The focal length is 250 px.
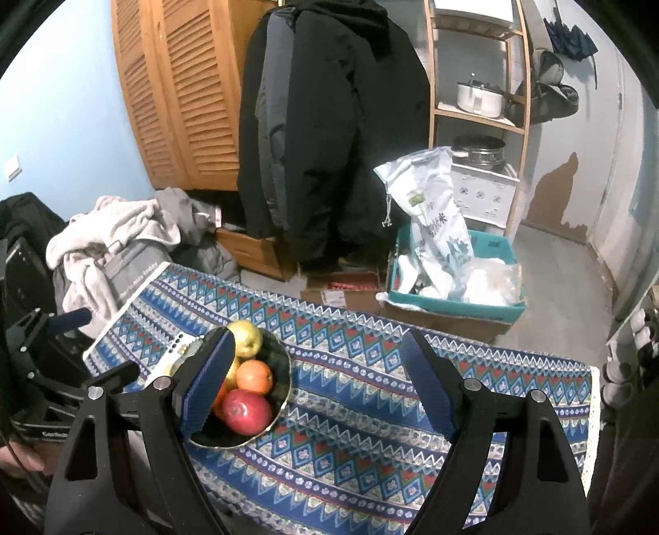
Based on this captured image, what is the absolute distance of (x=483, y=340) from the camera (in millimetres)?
539

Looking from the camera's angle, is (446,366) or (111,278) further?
(111,278)

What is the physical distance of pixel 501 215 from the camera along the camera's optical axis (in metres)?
0.609

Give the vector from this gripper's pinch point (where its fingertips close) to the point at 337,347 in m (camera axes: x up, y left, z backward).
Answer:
(-0.105, -0.032, -0.299)

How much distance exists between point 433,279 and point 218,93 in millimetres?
812

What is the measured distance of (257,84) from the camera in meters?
0.524

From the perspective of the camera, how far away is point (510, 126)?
1.542ft

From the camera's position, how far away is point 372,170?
56.9cm

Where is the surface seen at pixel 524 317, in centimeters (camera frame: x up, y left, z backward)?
(-21.8, -87.1, -79.6)

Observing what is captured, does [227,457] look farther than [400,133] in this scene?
No

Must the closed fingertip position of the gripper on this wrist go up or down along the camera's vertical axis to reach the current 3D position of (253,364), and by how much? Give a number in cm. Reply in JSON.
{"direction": "down", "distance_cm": 12.2}

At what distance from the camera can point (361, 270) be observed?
0.925 meters

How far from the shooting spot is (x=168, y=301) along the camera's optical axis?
56.6 cm

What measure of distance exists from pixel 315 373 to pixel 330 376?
0.083 ft

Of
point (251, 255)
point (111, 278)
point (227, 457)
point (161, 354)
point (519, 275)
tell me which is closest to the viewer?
point (227, 457)

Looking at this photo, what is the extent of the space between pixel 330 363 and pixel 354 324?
88 millimetres

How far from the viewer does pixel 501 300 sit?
0.486 m

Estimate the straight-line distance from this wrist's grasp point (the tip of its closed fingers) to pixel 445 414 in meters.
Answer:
0.077

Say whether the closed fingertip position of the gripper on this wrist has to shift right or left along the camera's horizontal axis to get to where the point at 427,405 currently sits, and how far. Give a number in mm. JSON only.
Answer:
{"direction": "right", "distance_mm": 38}

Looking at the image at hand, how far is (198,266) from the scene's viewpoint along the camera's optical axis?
963mm

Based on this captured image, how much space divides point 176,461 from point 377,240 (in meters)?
0.681

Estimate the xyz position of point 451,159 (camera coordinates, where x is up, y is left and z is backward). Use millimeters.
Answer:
(267, -330, -531)

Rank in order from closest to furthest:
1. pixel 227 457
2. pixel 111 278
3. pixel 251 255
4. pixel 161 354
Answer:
pixel 227 457 → pixel 161 354 → pixel 111 278 → pixel 251 255

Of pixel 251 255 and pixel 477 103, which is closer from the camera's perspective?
pixel 477 103

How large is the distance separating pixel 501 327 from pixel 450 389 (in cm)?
60.4

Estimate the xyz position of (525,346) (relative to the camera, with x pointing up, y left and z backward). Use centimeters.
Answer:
(-31.0, -80.2, -70.7)

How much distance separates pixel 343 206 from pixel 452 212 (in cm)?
30.2
